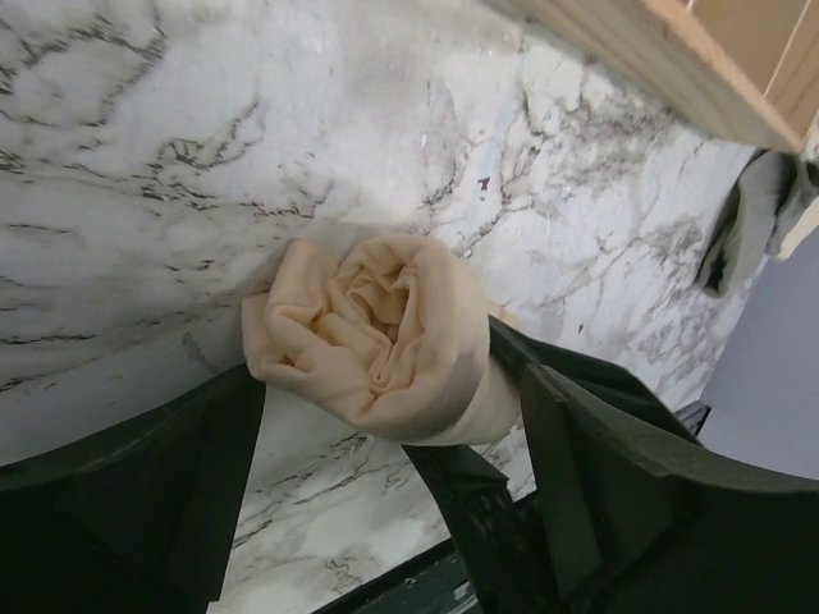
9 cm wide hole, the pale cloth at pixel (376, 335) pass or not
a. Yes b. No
a. Yes
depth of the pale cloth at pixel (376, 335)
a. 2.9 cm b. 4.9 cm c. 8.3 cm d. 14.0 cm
d. 14.0 cm
